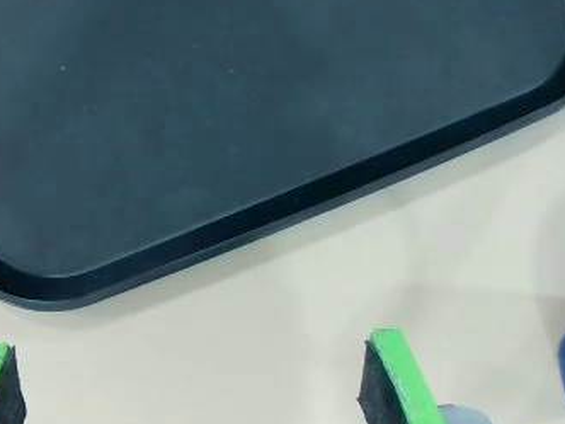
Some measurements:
Quick sanity check: the spot at pixel (426, 375) more than 40 centimeters out from the camera? -> No
I want to know how far the spot at pixel (290, 91) is from the camera. (Unit: cm) -> 28
Say the depth of the spot at pixel (55, 389). (Unit: cm) -> 27
Give the depth of the spot at pixel (205, 96) relative to the camera. (Unit: cm) -> 27
Is the spot at pixel (242, 372) at less than 19 centimeters from the camera? -> No
Tell me how far into the scene the spot at pixel (77, 407) sits, measured from the camera. (Unit: cm) -> 27
How far is the spot at pixel (205, 96) located from the spot at pixel (199, 402) (cm)? -> 14
